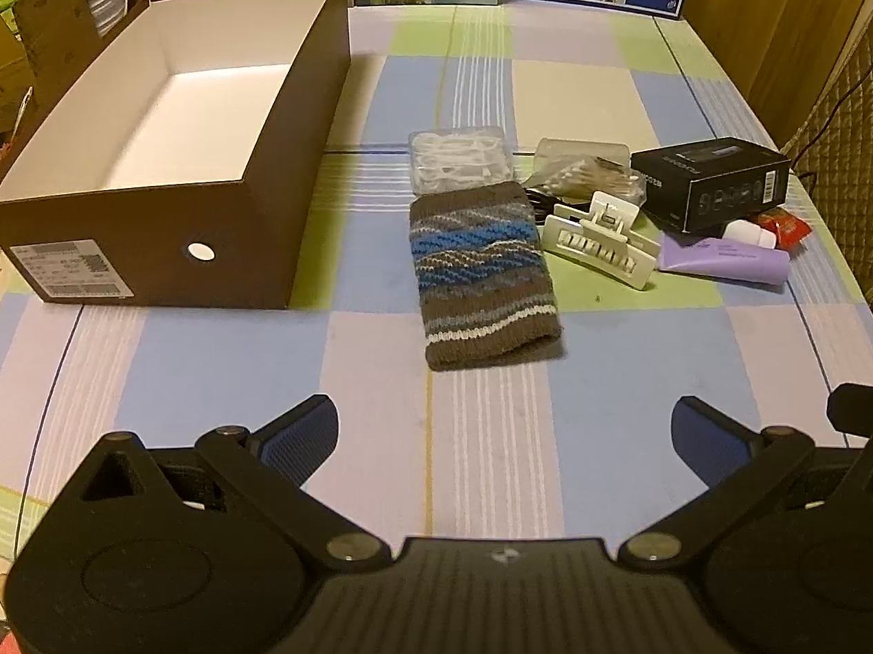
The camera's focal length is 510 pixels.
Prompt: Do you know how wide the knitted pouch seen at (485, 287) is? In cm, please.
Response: It measures about 8 cm.

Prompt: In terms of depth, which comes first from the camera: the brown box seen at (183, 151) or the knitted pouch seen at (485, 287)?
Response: Pretty sure it's the knitted pouch.

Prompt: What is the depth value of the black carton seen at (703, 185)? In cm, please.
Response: 36 cm, roughly.

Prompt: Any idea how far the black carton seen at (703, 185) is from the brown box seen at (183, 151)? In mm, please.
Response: Roughly 464 mm.

